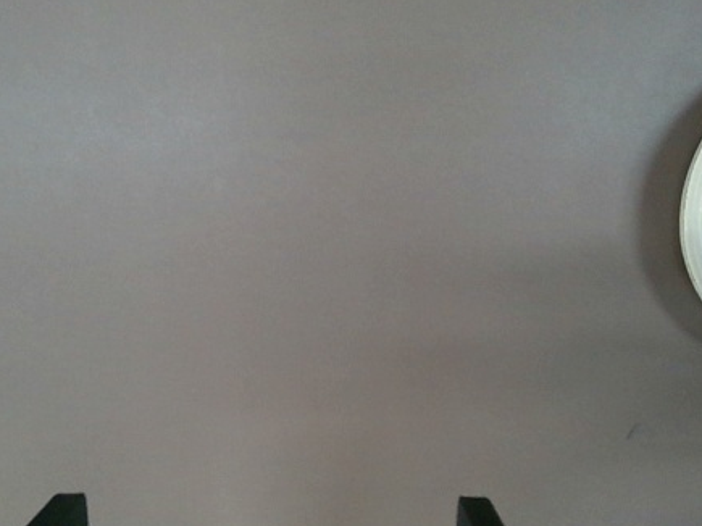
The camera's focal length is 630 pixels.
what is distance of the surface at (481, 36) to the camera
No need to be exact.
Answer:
approx. 61 centimetres
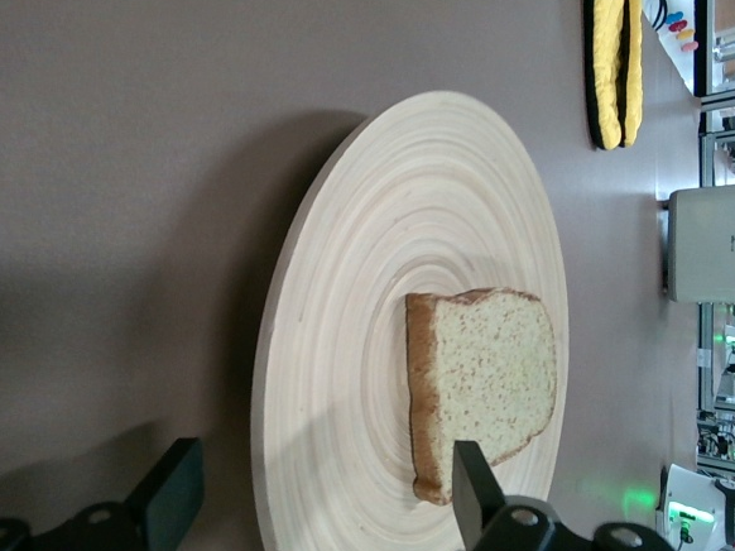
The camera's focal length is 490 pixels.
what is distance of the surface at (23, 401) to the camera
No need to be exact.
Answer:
approx. 14 centimetres
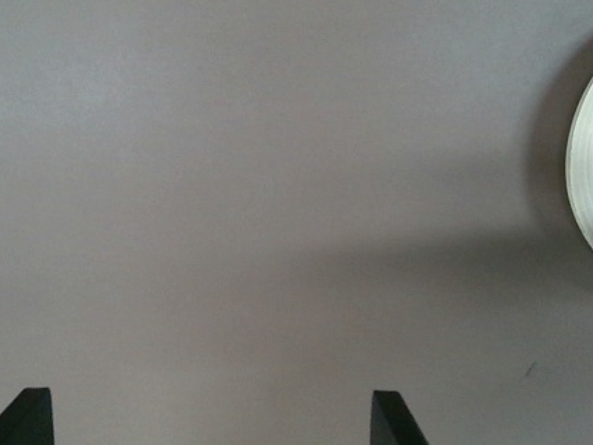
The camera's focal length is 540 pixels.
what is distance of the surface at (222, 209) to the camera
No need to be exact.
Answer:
approx. 56 centimetres
